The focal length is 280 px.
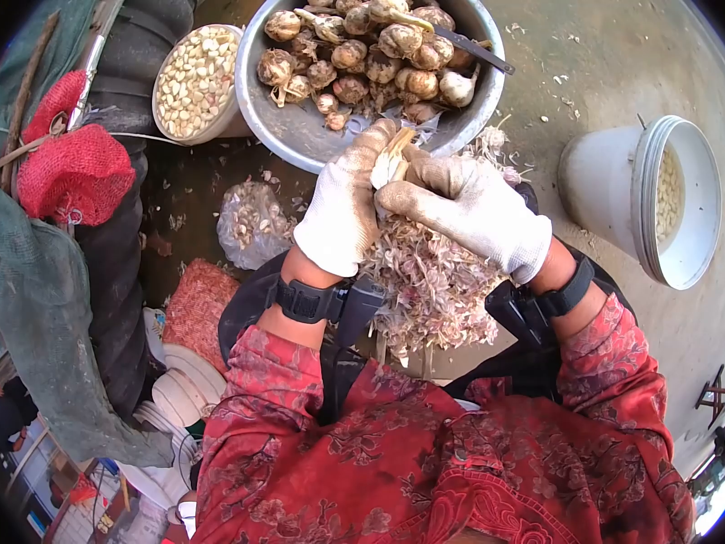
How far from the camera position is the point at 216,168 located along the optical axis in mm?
691

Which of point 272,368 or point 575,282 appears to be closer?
point 575,282

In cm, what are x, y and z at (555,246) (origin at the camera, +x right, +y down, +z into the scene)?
(15.6, -2.1, 18.7)

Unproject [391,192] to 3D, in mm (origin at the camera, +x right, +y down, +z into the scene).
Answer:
(20, -56, 189)

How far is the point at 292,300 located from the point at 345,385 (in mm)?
187

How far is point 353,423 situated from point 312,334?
0.339ft

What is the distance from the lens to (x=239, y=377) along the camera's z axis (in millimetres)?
244

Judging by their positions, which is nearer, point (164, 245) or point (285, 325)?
point (285, 325)

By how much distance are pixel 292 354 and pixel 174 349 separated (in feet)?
2.026

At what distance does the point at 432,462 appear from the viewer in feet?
0.648

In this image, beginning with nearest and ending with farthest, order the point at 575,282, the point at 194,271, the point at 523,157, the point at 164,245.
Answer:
the point at 575,282 → the point at 523,157 → the point at 194,271 → the point at 164,245

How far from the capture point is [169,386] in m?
0.575

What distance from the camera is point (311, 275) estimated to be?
22.9 centimetres

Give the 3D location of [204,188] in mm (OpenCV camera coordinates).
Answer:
(-476, -253, 721)

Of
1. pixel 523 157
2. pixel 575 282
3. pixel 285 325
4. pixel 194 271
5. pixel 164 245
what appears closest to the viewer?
pixel 575 282

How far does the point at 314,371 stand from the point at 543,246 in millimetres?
237

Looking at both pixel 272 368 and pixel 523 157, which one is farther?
pixel 523 157

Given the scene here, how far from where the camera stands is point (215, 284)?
69.0 cm

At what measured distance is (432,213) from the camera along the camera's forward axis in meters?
0.189

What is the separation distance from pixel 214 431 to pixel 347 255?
0.223 m

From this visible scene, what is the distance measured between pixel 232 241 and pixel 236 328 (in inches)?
19.71

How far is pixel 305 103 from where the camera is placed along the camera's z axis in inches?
13.76

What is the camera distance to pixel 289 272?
23.6 centimetres
